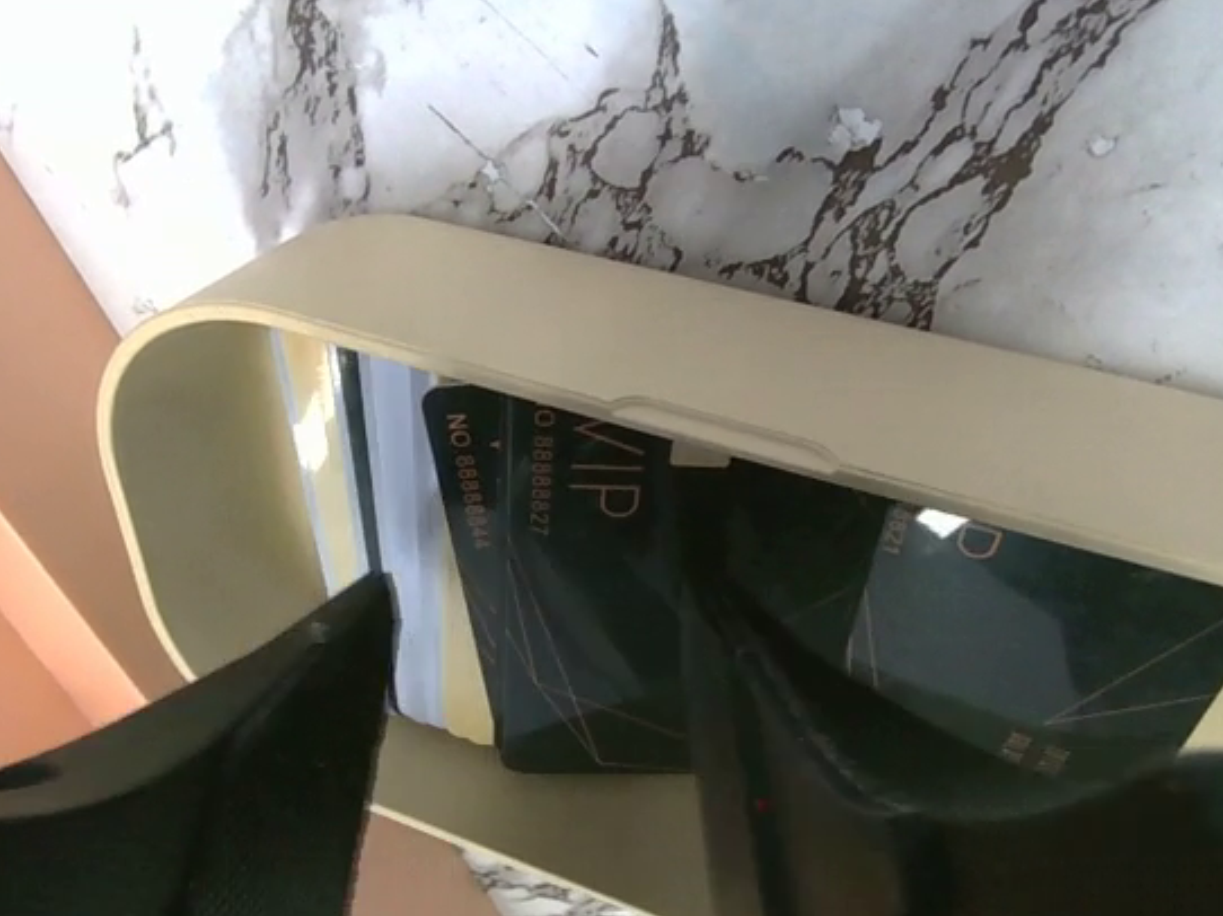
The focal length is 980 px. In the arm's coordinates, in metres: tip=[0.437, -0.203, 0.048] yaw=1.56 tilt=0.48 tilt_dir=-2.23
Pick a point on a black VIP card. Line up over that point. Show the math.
Black VIP card: pixel (587, 664)
Spot straight below the gripper: (546, 582)
Error right in the image ≈ 0.007 m
Error up in the image ≈ -0.015 m
Image right, in the arm's axes = (cos(yaw), sin(yaw)) = (cos(1.56), sin(1.56)) = (0.011, 1.000)
Image up, in the arm's axes = (-sin(yaw), cos(yaw)) = (-1.000, 0.011)
Move = error right × image right + error up × image up = 0.007 × (0.011, 1.000) + (-0.015) × (-1.000, 0.011) = (0.015, 0.007) m
Goal = tip + move = (0.437, -0.203) + (0.015, 0.007) = (0.452, -0.196) m
Distance to move = √(0.015² + 0.007²) = 0.017 m
Already lined up (within 0.02 m)? 0.017 < 0.02, so yes
